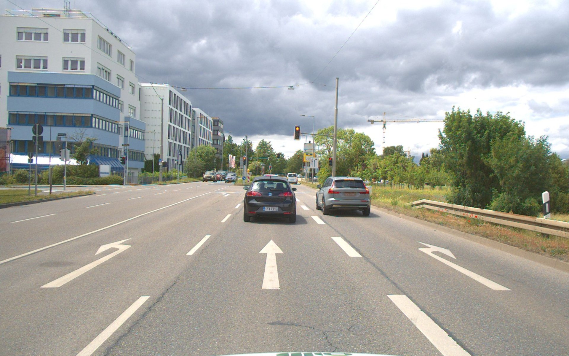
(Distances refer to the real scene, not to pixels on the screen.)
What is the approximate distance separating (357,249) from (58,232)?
25.4ft

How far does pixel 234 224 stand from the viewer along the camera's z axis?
584 inches

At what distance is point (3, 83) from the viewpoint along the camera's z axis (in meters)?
65.2

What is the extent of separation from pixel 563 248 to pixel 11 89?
7144 centimetres

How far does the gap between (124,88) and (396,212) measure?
6901cm

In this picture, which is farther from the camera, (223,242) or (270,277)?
(223,242)

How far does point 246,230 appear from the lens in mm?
13173

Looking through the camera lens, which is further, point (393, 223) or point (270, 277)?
point (393, 223)

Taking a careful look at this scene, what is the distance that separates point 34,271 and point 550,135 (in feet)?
40.9

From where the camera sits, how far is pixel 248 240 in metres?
11.2

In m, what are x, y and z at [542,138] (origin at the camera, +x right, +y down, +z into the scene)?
(6.84, -0.95, 12.92)

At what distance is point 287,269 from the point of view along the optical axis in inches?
308

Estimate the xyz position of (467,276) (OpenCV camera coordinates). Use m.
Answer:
(2.76, 1.50, 7.41)

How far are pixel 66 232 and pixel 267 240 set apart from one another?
5357mm

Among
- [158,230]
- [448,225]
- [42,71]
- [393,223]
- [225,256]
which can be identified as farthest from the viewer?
[42,71]

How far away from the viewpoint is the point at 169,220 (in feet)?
51.3

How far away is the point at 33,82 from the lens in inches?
2533

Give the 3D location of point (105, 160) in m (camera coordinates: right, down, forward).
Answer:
(-26.26, -1.96, 68.58)

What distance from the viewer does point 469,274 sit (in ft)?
24.7

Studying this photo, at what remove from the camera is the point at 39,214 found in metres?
17.6

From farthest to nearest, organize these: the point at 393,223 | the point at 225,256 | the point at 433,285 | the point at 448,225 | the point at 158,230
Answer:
the point at 393,223
the point at 448,225
the point at 158,230
the point at 225,256
the point at 433,285

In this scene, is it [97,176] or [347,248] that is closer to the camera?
[347,248]

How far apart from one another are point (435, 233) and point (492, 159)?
2.44 m
